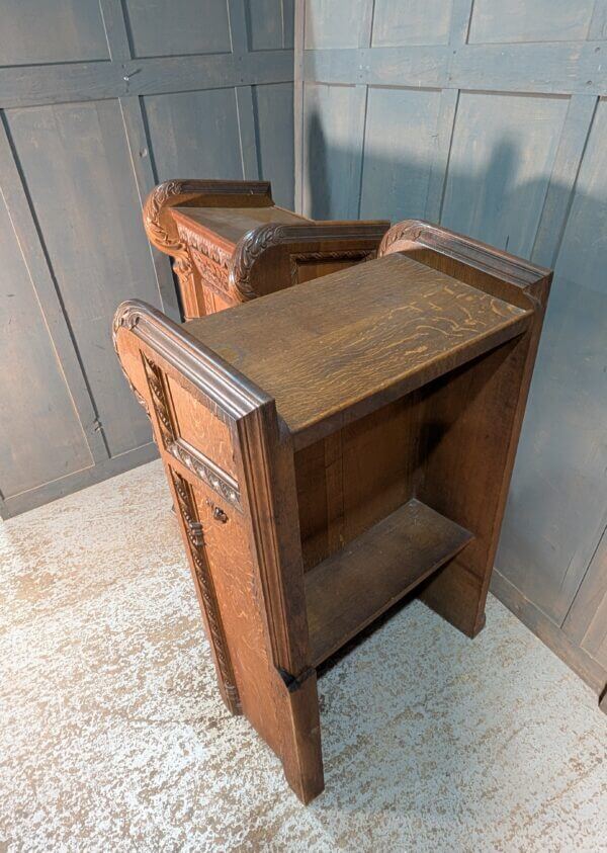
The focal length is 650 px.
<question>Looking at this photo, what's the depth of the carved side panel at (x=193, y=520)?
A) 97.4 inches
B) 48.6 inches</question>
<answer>B)</answer>
